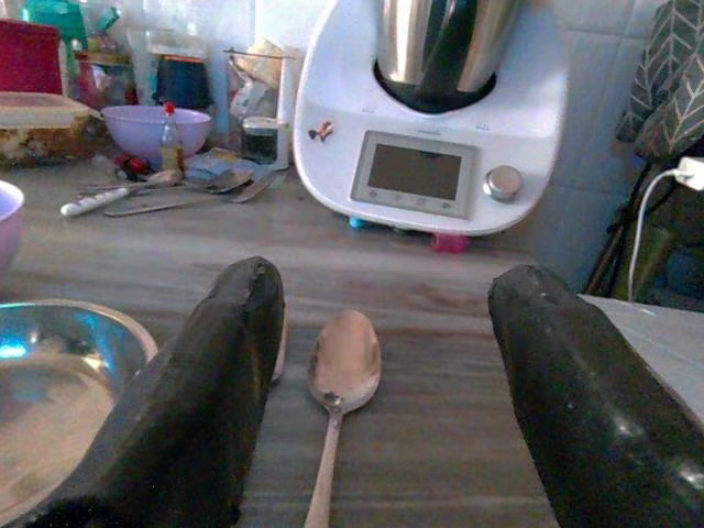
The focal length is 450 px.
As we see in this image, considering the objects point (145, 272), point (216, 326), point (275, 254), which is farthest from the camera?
point (275, 254)

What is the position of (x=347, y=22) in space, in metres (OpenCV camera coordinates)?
(-0.008, -0.264, 0.492)

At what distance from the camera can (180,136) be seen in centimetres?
55.7

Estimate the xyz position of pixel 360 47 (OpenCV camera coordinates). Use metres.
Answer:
(0.007, -0.237, 0.497)

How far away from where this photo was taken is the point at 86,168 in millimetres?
524

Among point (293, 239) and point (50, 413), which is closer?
point (50, 413)

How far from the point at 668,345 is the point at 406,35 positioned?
1.211 ft

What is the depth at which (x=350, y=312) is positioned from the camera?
0.922 ft

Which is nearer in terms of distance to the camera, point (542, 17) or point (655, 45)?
point (542, 17)

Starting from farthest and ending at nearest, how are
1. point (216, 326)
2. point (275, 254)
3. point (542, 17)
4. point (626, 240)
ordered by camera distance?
point (626, 240)
point (542, 17)
point (275, 254)
point (216, 326)

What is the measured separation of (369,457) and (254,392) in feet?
0.468

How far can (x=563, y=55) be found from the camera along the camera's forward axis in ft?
1.509

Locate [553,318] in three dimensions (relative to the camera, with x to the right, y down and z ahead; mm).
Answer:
(34, 10, 74)

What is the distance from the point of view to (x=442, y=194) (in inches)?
17.51

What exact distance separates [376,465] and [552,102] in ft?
1.355

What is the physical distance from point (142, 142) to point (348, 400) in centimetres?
46.5

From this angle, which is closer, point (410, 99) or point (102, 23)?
point (410, 99)

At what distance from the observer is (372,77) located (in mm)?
495

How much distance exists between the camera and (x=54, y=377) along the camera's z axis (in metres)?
0.209

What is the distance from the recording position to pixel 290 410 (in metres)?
0.220

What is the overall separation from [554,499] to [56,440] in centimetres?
19.5

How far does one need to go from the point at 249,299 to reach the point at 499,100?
46.4cm

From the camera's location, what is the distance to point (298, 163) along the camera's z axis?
46.6 cm
